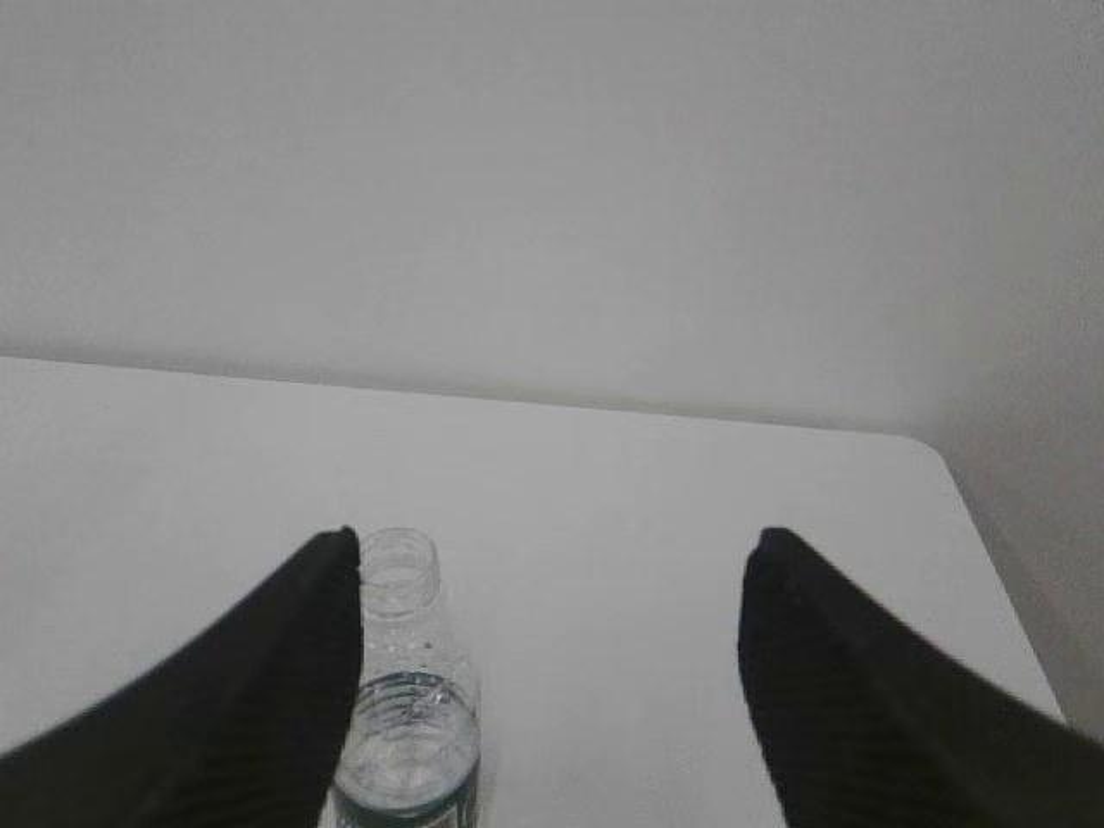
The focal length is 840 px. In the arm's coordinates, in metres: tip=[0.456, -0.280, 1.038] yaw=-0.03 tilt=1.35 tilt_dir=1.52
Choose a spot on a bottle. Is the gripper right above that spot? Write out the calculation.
Bottle: pixel (406, 715)
Where the gripper would land: below the image
Error right in the image ≈ -0.028 m
Error up in the image ≈ 0.088 m
Image right, in the arm's axes = (cos(yaw), sin(yaw)) = (cos(-0.03), sin(-0.03)) = (1.000, -0.030)
Image up, in the arm's axes = (-sin(yaw), cos(yaw)) = (0.030, 1.000)
Move = error right × image right + error up × image up = -0.028 × (1.000, -0.030) + 0.088 × (0.030, 1.000) = (-0.025, 0.089) m
New position = tip + move = (0.456, -0.280) + (-0.025, 0.089) = (0.431, -0.191) m
Length of the move = √((-0.025)² + 0.089²) = 0.092 m
Lined up (within 0.02 m)? 0.092 ≥ 0.02, so no
